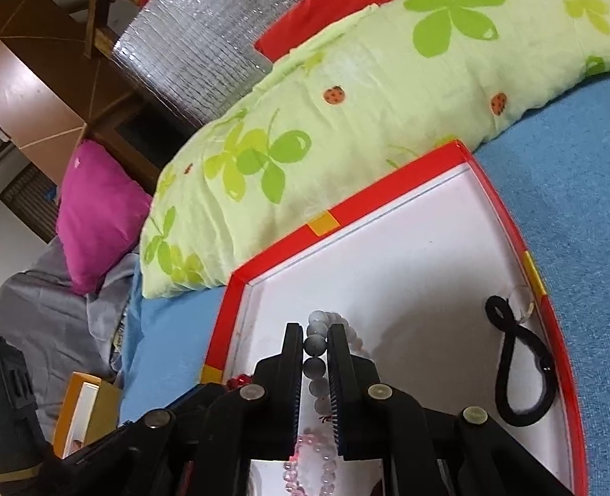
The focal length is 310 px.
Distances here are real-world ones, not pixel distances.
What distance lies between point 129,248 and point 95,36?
2.642ft

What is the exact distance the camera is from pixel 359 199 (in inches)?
9.85

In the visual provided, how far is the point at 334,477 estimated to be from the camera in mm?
141

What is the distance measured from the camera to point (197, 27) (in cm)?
67.8

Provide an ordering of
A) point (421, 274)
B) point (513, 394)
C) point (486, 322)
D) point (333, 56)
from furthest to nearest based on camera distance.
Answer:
point (333, 56)
point (421, 274)
point (486, 322)
point (513, 394)

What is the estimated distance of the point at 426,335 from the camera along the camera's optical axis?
163 mm

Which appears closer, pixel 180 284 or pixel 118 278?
pixel 180 284

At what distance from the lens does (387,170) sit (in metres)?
0.245

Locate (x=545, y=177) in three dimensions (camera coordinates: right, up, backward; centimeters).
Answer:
(16.4, 4.9, -16.0)

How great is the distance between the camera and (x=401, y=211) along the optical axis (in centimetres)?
23.7

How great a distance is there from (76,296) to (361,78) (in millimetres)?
852

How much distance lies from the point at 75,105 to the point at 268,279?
0.893m

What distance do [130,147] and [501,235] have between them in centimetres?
96.1

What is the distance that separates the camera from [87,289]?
2.294 ft

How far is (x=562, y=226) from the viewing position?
5.33 inches

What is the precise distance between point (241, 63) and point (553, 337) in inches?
36.86

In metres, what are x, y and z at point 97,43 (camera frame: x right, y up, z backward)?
(-0.747, 0.735, -0.735)

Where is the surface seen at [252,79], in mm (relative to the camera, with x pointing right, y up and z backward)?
(-157, 503, -816)

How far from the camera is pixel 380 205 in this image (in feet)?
0.818

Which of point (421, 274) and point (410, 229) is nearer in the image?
point (421, 274)

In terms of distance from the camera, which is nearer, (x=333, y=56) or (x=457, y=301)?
(x=457, y=301)

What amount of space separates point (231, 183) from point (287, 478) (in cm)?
28.7

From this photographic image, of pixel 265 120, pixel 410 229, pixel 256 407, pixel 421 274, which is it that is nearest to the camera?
pixel 256 407
